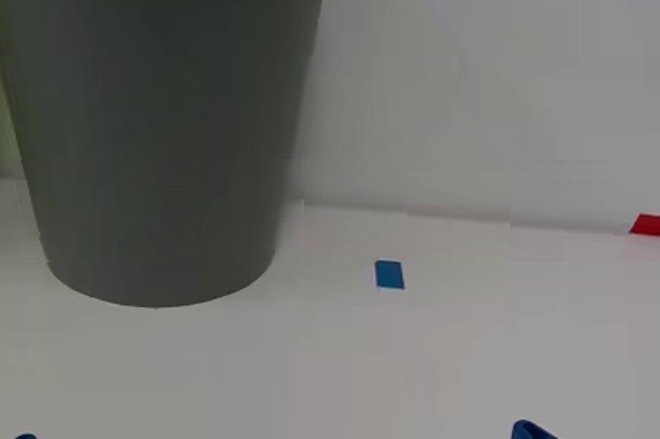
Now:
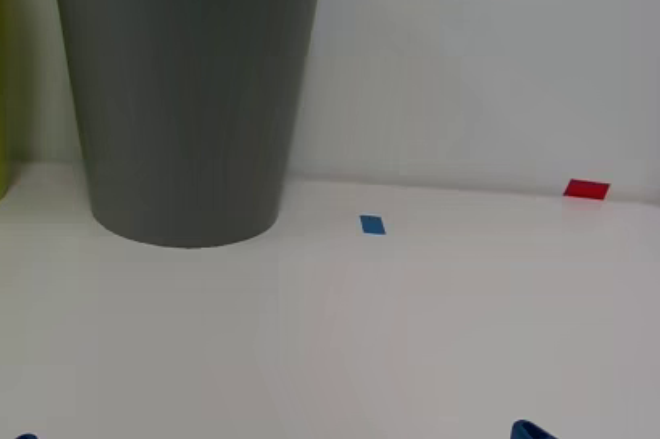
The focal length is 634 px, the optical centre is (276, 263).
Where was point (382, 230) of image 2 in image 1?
[400, 280]
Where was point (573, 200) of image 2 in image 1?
[638, 238]
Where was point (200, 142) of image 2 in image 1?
[163, 178]
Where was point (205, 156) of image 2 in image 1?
[170, 196]
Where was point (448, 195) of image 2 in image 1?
[484, 230]
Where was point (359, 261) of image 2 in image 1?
[368, 328]
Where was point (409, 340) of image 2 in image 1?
out of view
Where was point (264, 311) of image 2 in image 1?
[235, 408]
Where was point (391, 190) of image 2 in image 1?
[416, 222]
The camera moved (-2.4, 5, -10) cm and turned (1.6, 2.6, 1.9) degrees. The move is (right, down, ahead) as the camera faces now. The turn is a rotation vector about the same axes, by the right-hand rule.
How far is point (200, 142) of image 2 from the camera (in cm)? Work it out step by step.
Same point in image 1: (163, 178)
Lens distortion: small
Without the rotation = (163, 178) rotated by (-1.6, -2.6, -1.9) degrees = (131, 200)
Shift in x = 131 - 200 = -69 px
Pixels from centre = 131 - 276 = -145 px
Depth = (focal length * move right - pixels from centre * move ahead) / shift = (634 * (-2.4) - (-145) * (-10)) / (-69) = (-1521.6 - 1450) / (-69) = -2971.6 / (-69) = 43.1 cm
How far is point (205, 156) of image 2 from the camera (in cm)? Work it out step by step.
Same point in image 1: (170, 196)
Lens distortion: small
Without the rotation = (170, 196) rotated by (-1.6, -2.6, -1.9) degrees = (139, 217)
Shift in x = 139 - 205 = -66 px
Pixels from centre = 139 - 276 = -137 px
Depth = (focal length * move right - pixels from centre * move ahead) / shift = (634 * (-2.4) - (-137) * (-10)) / (-66) = (-1521.6 - 1370) / (-66) = -2891.6 / (-66) = 43.8 cm
